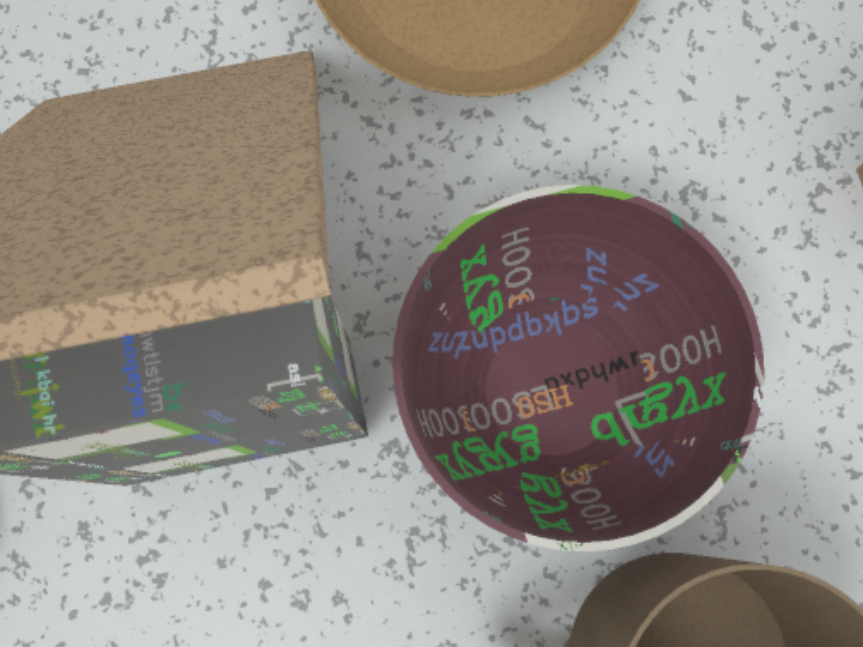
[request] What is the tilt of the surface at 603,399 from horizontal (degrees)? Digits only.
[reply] 0
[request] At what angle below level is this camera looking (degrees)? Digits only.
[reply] 78
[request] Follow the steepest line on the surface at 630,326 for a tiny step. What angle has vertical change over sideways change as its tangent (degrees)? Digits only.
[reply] 50
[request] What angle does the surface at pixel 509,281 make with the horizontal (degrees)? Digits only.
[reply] 54
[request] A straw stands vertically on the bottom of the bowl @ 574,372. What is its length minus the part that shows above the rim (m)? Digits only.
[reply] 0.058
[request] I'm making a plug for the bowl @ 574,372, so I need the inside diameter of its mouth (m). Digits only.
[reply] 0.107
